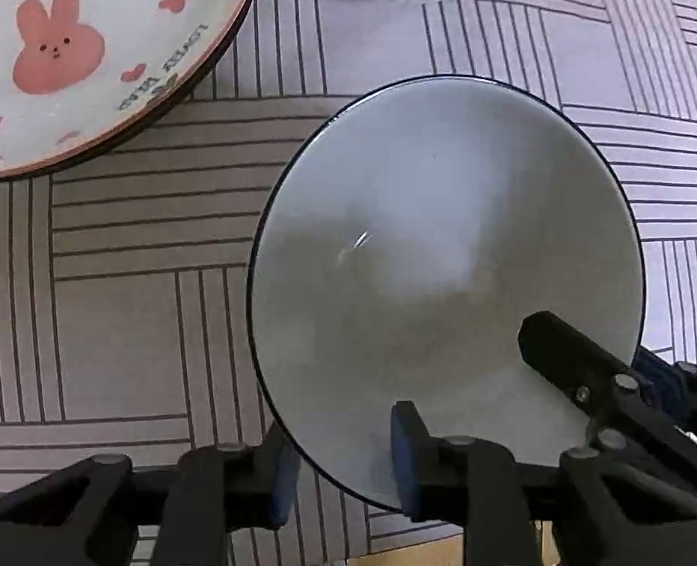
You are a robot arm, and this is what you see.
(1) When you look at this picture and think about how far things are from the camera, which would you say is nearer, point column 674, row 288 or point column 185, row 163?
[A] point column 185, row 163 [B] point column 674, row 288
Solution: [A]
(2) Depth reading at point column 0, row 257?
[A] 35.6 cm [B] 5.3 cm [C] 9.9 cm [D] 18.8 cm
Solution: [D]
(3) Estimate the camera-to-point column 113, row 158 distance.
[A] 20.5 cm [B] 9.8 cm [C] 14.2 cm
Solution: [A]
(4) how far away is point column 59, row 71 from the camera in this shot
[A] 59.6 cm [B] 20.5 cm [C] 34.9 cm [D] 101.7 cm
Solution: [B]
